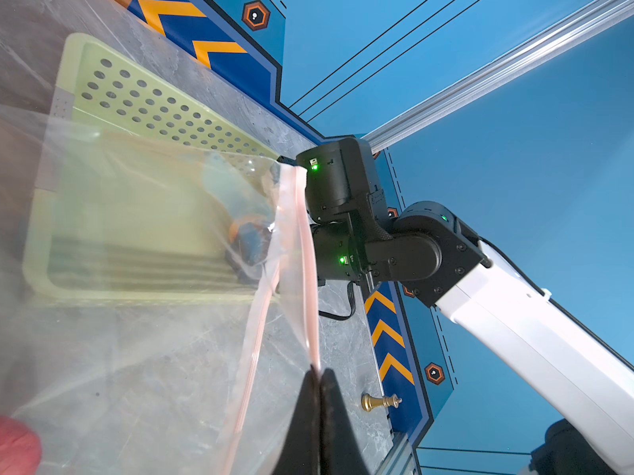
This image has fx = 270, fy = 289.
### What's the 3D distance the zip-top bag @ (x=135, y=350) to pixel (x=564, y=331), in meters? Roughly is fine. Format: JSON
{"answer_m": 0.36}

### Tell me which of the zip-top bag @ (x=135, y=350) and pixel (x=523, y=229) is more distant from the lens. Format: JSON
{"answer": "pixel (x=523, y=229)"}

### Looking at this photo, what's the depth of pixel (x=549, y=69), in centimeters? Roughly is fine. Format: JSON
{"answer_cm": 58}

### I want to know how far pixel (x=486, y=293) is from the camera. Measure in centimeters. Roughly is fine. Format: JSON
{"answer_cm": 20}

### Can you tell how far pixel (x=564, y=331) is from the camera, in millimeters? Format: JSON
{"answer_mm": 193}

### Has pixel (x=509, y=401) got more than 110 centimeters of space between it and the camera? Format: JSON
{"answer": false}

